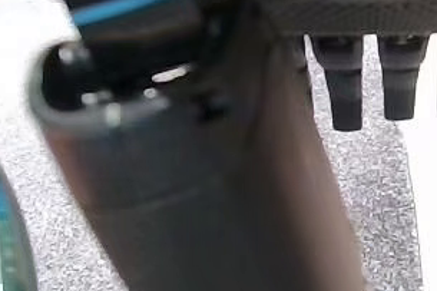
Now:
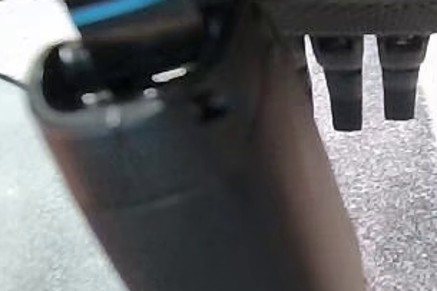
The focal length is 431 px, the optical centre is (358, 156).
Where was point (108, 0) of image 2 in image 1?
on the gripper
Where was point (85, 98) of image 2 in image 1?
on the gripper
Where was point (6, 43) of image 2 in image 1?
out of view
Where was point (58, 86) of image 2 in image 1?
on the gripper
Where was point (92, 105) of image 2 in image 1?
on the gripper
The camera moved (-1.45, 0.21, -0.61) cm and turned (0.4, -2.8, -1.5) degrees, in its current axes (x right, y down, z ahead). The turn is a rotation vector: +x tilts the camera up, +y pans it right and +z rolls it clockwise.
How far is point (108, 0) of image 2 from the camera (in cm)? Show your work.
In image 1: it moves with the camera, so can't triangulate
Depth by eye: about 5.4 cm
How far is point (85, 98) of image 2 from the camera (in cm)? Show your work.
In image 1: it moves with the camera, so can't triangulate
Depth by eye: about 5.6 cm
